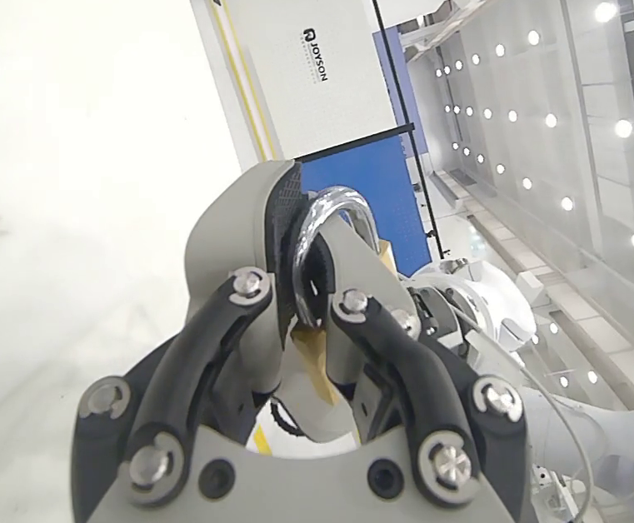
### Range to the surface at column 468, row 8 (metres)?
Around 8.87 meters.

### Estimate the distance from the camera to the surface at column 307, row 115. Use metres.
Roughly 2.93 meters from the viewpoint.

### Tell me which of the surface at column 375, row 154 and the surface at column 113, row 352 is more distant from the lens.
The surface at column 375, row 154 is further.

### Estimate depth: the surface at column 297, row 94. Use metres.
2.88 meters, roughly.

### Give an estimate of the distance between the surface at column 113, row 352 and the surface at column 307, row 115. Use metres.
My estimate is 2.86 meters.

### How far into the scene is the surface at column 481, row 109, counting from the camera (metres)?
10.96 meters or so.

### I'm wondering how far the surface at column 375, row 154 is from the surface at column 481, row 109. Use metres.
roughly 9.72 meters

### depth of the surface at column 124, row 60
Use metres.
0.38 meters.

